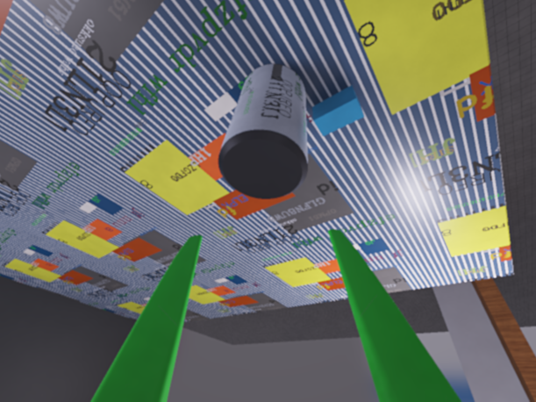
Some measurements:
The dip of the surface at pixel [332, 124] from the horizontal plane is 0°.
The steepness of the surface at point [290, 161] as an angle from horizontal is 0°.
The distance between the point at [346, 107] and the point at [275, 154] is 11.3 cm.
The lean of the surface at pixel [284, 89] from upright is 0°.
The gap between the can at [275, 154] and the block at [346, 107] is 1.0 cm.
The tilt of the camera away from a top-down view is 50°.
